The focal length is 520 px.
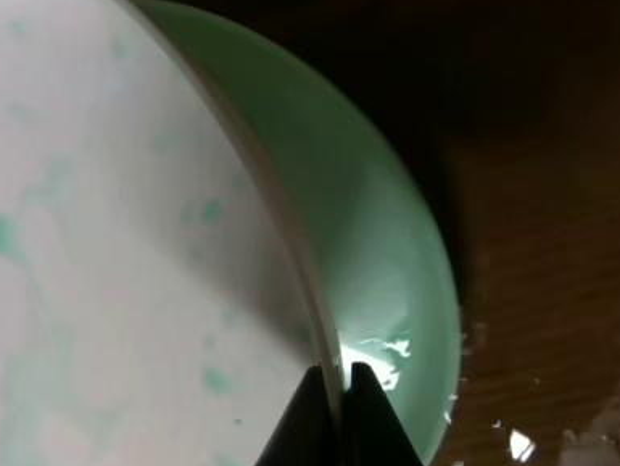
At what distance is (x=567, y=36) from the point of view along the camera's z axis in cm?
12.6

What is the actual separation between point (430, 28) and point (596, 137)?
5.1 cm

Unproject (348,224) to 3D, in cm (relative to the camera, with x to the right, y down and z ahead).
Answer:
(1.1, -0.2, 14.8)

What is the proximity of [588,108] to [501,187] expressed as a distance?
0.096ft

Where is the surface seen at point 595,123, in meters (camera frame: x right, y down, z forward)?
(0.073, -0.028, 0.130)

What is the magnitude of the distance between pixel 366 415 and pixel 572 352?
10.0cm

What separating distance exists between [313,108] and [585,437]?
127 mm

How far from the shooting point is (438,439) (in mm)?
163

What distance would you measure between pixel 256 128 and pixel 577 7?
8.8cm

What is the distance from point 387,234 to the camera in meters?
0.147

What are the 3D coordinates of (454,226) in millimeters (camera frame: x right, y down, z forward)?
(41, -2, 146)

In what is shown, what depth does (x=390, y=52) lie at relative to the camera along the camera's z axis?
5.35 inches

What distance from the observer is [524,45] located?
0.129 metres

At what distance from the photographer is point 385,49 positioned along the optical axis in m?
0.136

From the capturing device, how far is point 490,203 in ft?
0.465

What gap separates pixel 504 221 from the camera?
143 mm

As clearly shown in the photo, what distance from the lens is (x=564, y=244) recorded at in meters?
0.141

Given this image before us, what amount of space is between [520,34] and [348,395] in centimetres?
10.0
